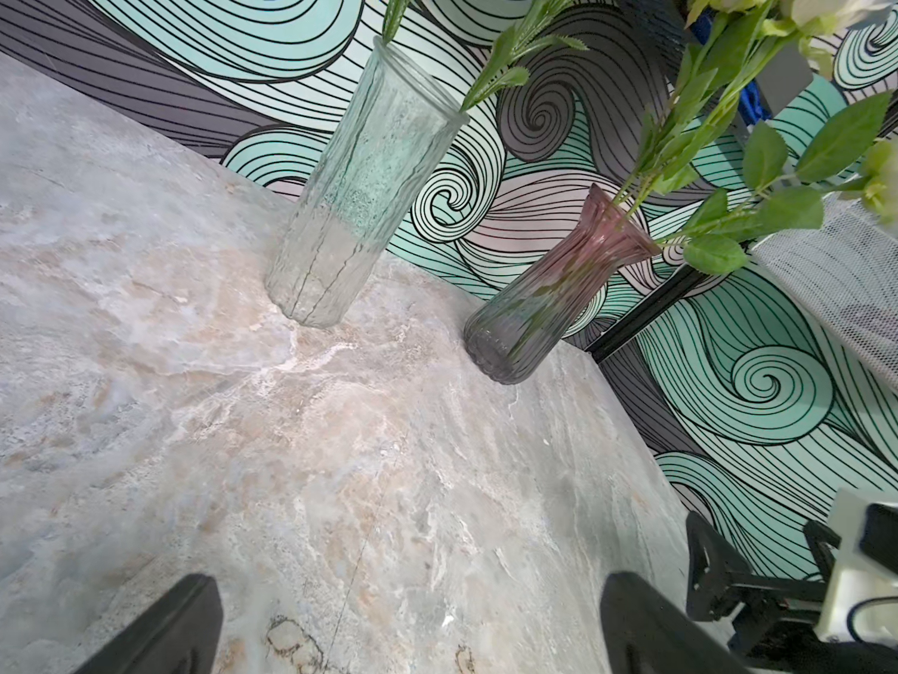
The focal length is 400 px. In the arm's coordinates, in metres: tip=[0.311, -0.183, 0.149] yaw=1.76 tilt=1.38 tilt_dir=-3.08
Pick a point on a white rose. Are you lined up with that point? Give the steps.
White rose: at (820, 21)
Where the gripper would land, going straight down: below the picture
Gap right in the picture ≈ 0.181 m
Gap up in the picture ≈ 0.307 m
Picture right, in the arm's axes = (cos(yaw), sin(yaw)) = (cos(1.76), sin(1.76)) = (-0.188, 0.982)
Picture up, in the arm's axes = (-sin(yaw), cos(yaw)) = (-0.982, -0.188)
Move = gap right × picture right + gap up × picture up = 0.181 × (-0.188, 0.982) + 0.307 × (-0.982, -0.188) = (-0.336, 0.120) m
Goal = tip + move = (0.311, -0.183) + (-0.336, 0.120) = (-0.025, -0.063) m
Length of the move = √((-0.336)² + 0.120²) = 0.357 m
Lined up (within 0.02 m)? 0.357 ≥ 0.02, so no
